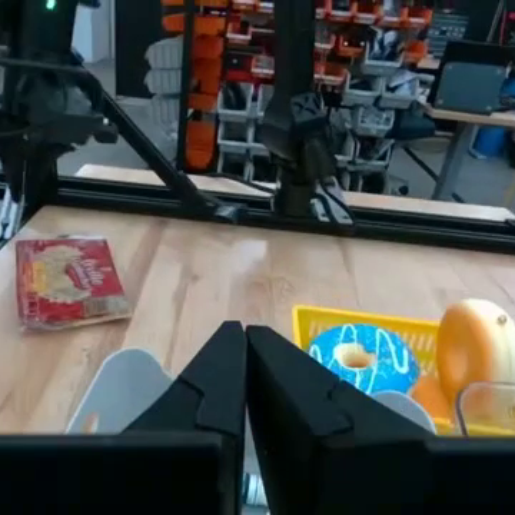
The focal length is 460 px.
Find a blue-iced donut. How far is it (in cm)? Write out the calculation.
Position in the image: (361, 351)
Endpoints: (326, 330), (414, 384)
Apparent size = sqrt((414 - 326)**2 + (384 - 330)**2) = 103 px
True size ~ 7.4 cm
Distance from the camera = focal length * true size / apparent size = 460 * 7.4 / 103 = 33.0 cm
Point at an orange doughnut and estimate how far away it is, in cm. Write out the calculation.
Position in the image: (478, 341)
Endpoints: (462, 302), (486, 380)
Apparent size = sqrt((486 - 462)**2 + (380 - 302)**2) = 82 px
True size ~ 5.7 cm
Distance from the camera = focal length * true size / apparent size = 460 * 5.7 / 82 = 32.0 cm
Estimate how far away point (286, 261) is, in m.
0.566
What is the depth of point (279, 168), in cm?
63.1
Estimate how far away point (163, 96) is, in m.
2.573
